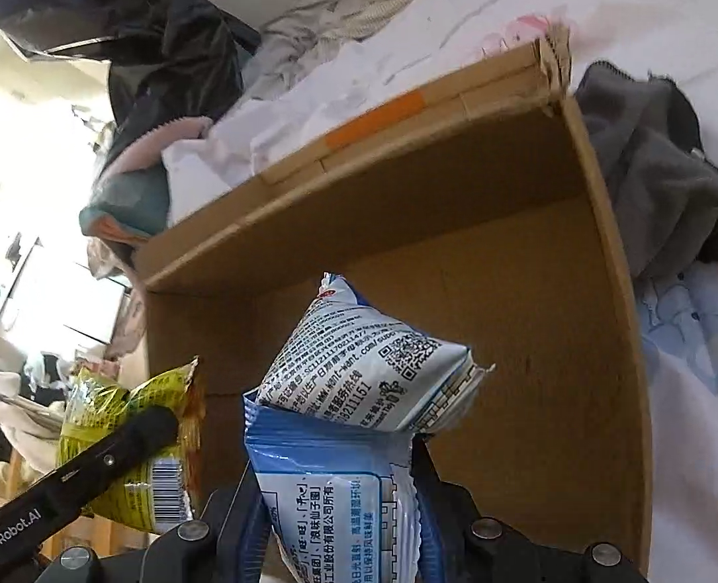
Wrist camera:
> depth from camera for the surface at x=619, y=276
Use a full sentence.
The distance between the lens and the surface at x=619, y=276 is 0.10 meters.
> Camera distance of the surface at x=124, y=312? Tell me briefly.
The surface at x=124, y=312 sits 2.45 meters from the camera.
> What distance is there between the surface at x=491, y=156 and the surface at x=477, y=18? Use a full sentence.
A string stretched from the surface at x=491, y=156 to the surface at x=477, y=18 would measure 0.47 meters.
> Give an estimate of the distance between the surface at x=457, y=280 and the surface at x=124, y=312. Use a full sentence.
The actual distance between the surface at x=457, y=280 and the surface at x=124, y=312 is close to 2.77 meters.
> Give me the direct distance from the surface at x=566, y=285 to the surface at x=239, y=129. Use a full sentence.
The estimated distance from the surface at x=239, y=129 to the surface at x=566, y=285 is 0.55 meters.
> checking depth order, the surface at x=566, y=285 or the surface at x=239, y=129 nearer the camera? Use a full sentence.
The nearer to the camera, of the surface at x=566, y=285 and the surface at x=239, y=129, is the surface at x=566, y=285.
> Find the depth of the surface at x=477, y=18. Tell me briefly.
The surface at x=477, y=18 sits 0.46 meters from the camera.
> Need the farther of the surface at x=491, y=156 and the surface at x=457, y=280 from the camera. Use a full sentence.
Looking at the surface at x=491, y=156 and the surface at x=457, y=280, the one further back is the surface at x=457, y=280.
